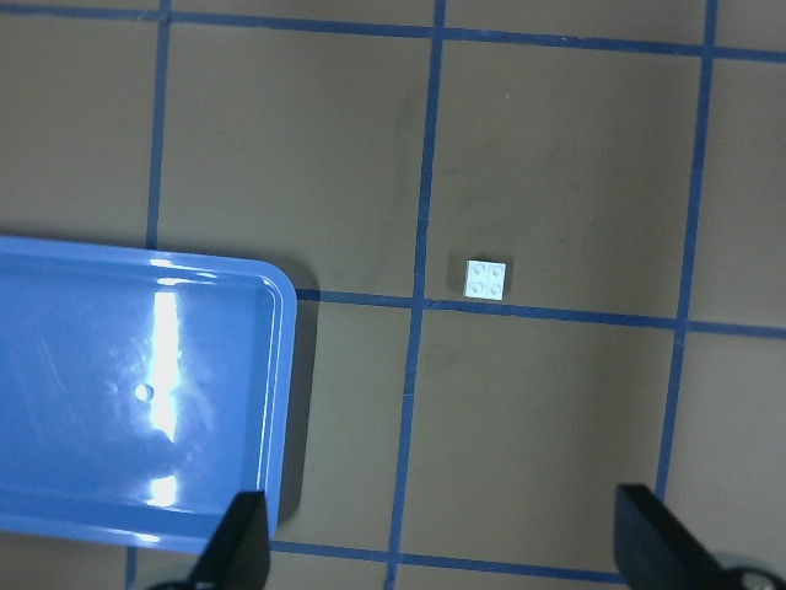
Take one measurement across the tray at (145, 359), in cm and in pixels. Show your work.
Real span ≈ 26.2 cm
Edge pixels: (124, 543), (150, 250)
Span in the image = √((150 − 124)² + (543 − 250)²) = 294 px
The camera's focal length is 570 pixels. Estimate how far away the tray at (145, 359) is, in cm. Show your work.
Depth = focal length × real span ÷ span in the image = 570 × 26.2 ÷ 294 = 50.8 cm
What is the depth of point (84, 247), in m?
0.486
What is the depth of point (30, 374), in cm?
52.7
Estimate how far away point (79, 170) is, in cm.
51.6
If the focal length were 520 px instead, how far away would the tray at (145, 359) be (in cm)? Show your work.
Depth = focal length × real span ÷ span in the image = 520 × 26.2 ÷ 294 = 46.3 cm
